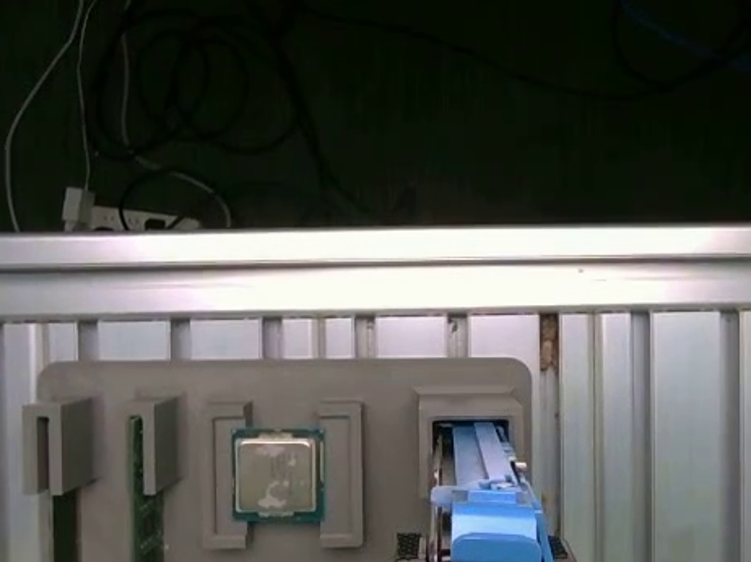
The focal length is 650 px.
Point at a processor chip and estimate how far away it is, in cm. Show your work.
Position in the image: (278, 463)
Edges: (278, 431), (278, 520)
Span in the image = 520 - 431 = 89 px
Physical span ≈ 3.6 cm
Distance from the camera = focal length × physical span / span in the image = 650 × 3.6 / 89 = 26.3 cm
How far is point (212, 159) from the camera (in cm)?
111.4
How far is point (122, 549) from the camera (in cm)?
26.7
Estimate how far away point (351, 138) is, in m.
1.12
